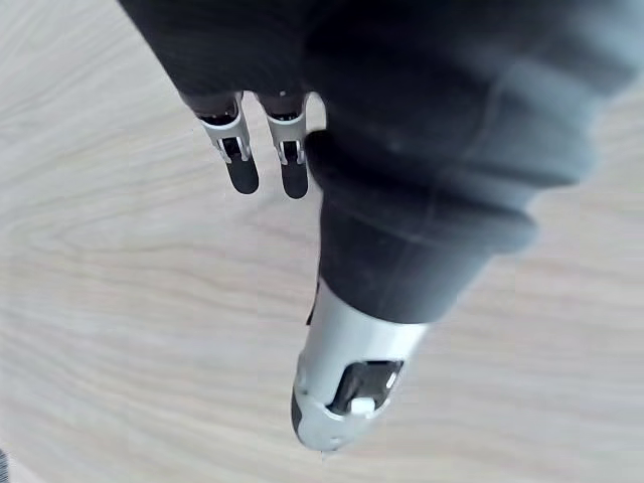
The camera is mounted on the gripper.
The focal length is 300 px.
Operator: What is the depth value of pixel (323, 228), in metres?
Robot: 0.067 metres
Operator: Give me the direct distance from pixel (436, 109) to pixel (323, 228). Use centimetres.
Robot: 3.3 centimetres
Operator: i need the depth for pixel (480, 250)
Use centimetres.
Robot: 5.8 centimetres
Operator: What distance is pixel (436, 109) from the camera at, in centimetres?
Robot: 6.1 centimetres
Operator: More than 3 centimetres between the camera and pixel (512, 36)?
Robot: yes
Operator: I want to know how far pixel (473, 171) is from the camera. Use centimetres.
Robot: 6.9 centimetres
